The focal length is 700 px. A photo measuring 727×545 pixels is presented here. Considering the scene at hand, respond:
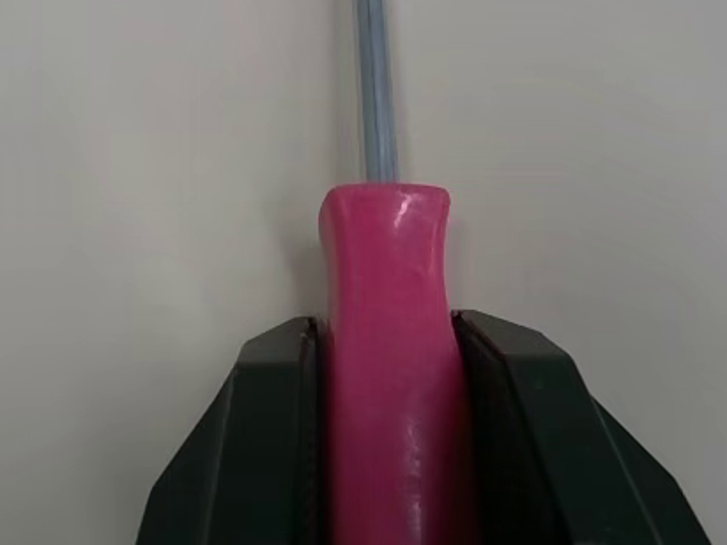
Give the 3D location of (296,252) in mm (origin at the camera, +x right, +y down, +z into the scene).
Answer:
(-11, -3, 107)

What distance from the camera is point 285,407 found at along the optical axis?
0.233ft

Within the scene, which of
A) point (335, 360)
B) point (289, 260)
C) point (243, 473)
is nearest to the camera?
point (243, 473)

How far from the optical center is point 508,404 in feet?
0.235

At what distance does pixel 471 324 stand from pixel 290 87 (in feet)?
0.174

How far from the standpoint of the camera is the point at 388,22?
122 millimetres

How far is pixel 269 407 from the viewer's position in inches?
2.80

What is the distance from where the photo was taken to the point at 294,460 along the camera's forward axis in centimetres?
6.4

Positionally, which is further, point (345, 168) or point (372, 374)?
point (345, 168)

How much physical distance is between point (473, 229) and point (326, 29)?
0.044m

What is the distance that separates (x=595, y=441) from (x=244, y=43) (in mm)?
89

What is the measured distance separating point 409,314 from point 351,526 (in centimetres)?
2.5

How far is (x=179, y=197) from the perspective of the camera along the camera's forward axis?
0.111 metres

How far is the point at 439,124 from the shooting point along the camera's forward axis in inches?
4.54

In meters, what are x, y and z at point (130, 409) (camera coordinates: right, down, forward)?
(-0.033, 0.020, 0.098)

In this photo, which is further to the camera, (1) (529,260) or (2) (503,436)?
(1) (529,260)

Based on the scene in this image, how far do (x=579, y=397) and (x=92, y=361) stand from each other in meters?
0.069

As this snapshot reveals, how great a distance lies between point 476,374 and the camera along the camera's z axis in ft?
0.270

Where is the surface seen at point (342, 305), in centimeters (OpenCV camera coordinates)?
(-0.3, 0.4, 8.7)

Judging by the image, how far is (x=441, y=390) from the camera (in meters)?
0.081

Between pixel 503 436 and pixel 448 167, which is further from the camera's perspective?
pixel 448 167

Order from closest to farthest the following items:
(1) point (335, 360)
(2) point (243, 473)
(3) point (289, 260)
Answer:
(2) point (243, 473), (1) point (335, 360), (3) point (289, 260)
